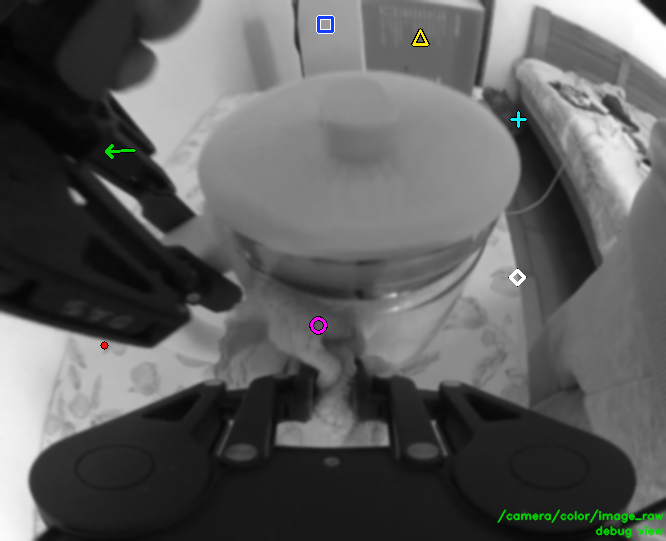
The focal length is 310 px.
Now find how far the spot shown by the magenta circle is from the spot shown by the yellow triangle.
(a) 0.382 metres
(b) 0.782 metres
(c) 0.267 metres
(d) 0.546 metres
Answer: a
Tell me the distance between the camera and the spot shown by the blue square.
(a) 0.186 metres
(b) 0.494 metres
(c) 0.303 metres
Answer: b
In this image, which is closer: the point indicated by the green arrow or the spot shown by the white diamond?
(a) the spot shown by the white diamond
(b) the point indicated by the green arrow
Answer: b
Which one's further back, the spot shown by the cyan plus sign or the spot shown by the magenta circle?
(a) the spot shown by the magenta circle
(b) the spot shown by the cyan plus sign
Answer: b
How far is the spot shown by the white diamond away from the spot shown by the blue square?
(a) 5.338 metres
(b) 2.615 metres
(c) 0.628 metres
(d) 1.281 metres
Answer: c
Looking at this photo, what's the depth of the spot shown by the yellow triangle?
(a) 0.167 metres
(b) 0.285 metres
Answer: b
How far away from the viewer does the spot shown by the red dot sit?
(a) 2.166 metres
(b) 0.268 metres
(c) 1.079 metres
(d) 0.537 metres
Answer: b
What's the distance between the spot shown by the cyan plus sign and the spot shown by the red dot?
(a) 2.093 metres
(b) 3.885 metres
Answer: a
